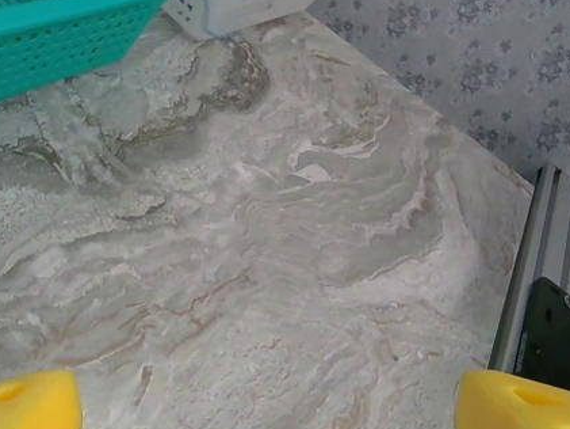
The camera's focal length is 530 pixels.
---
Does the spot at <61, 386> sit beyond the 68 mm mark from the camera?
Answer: Yep.
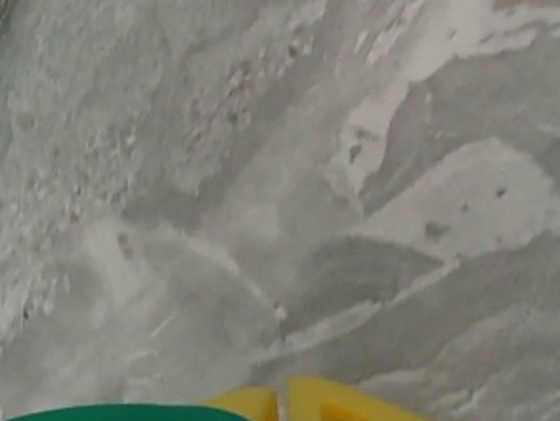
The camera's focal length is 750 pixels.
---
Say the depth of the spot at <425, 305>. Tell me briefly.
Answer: The camera depth at the spot at <425, 305> is 134 mm.
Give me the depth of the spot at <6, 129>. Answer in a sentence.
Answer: In camera coordinates, the spot at <6, 129> has a depth of 158 mm.
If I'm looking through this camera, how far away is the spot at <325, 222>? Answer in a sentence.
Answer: Looking through the camera, the spot at <325, 222> is about 139 mm away.
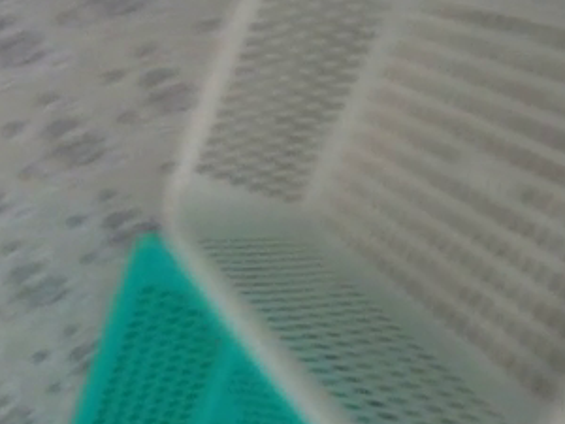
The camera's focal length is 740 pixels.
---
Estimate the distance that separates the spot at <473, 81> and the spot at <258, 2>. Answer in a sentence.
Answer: The spot at <258, 2> lies at a distance from the spot at <473, 81> of about 149 mm.
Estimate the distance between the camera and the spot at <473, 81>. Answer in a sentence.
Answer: The camera sees the spot at <473, 81> at a depth of 457 mm.
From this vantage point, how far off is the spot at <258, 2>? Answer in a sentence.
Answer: The z-distance from the camera to the spot at <258, 2> is 500 mm.
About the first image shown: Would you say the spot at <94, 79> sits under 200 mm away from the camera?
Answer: Nope.
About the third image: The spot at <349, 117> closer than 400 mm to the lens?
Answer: Nope.
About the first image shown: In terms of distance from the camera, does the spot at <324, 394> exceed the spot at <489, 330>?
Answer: Nope.
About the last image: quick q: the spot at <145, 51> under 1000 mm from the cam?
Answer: Yep.
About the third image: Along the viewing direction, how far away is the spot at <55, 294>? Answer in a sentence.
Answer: By my estimate, the spot at <55, 294> is 571 mm from the camera.
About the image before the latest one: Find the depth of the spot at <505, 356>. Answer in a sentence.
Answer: The z-distance from the camera to the spot at <505, 356> is 131 mm.
